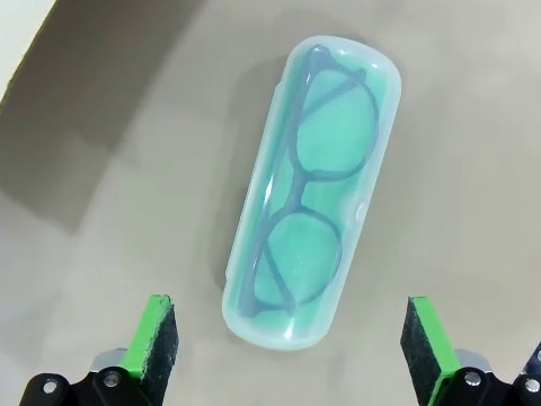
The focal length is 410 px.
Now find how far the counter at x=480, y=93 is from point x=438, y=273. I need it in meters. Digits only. 0.116
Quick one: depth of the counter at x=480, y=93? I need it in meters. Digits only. 0.218
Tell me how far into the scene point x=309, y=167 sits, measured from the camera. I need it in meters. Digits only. 0.198
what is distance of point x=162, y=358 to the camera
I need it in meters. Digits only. 0.116
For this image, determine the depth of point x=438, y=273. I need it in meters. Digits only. 0.240
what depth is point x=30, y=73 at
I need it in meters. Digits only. 0.201
